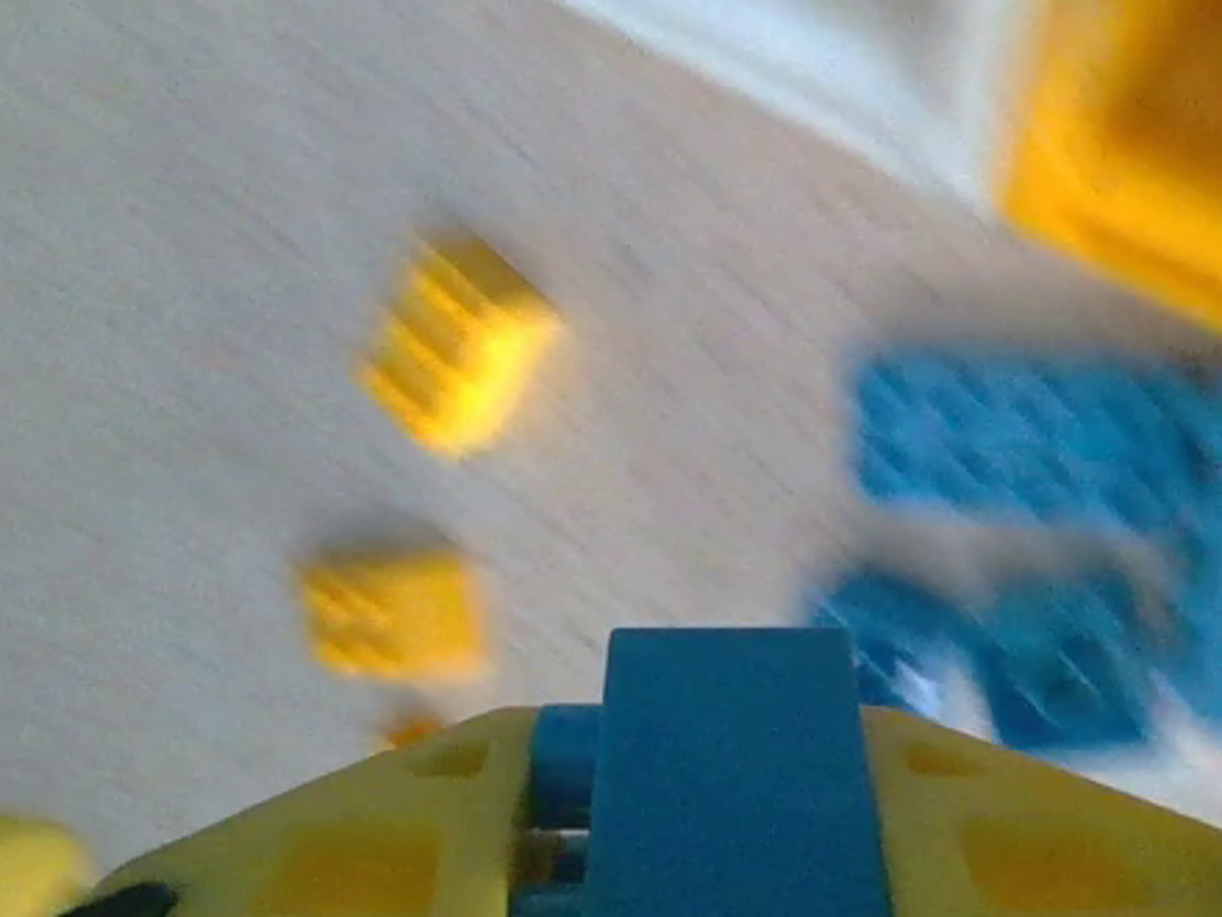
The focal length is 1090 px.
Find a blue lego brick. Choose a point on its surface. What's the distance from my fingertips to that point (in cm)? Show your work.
Where the fingertips would meet: pixel (700, 765), depth ≈ 9.3 cm
Blue lego brick: pixel (731, 893), depth ≈ 6.8 cm
Ahead = object depth - fingertip depth = 6.8 - 9.3 = -2.5 cm
Right of the fingertips ≈ 0.2 cm
Down from the fingertips ≈ -0.1 cm
Straight-line distance = √(ahead² + right² + down²) = √((-2.5)² + 0.2² + (-0.1)²) = 2.5 cm
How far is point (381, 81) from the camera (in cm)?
28.9
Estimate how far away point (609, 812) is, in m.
0.074
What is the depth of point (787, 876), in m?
0.069
